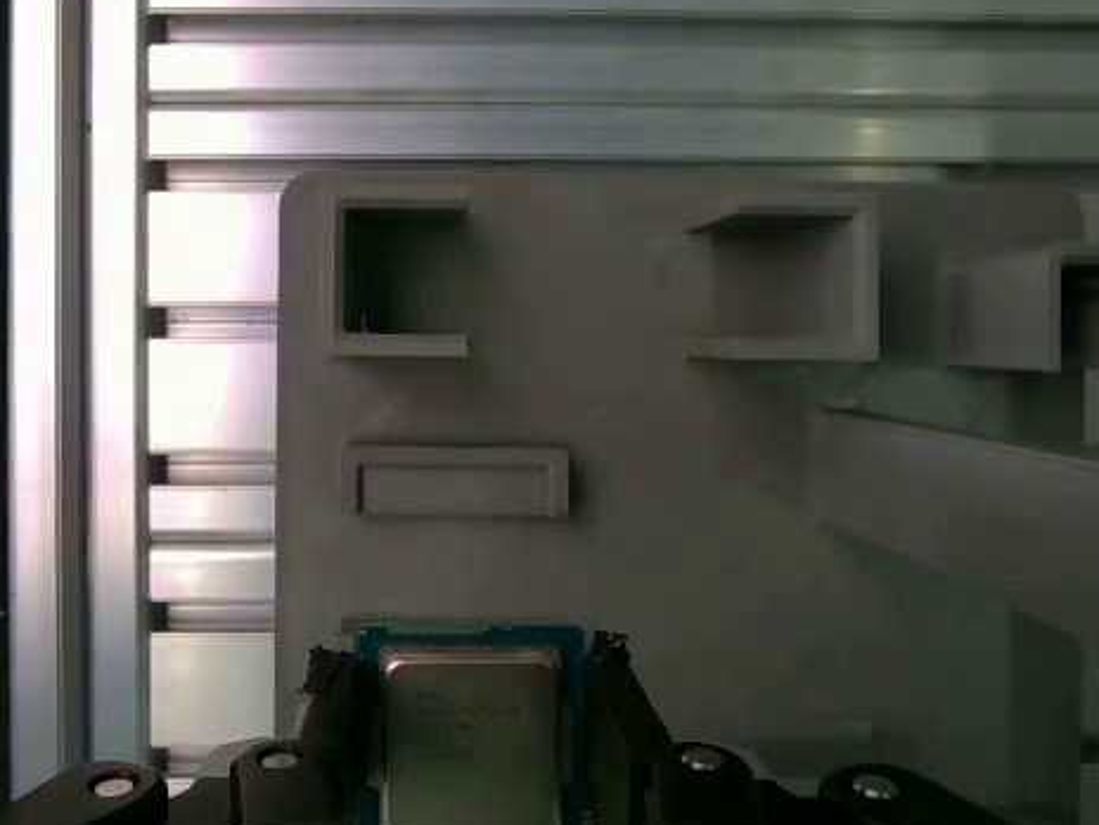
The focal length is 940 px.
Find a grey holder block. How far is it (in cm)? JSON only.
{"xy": [1076, 325], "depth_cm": 23.5}
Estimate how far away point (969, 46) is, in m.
0.26
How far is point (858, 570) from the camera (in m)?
0.25
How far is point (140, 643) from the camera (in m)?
0.26
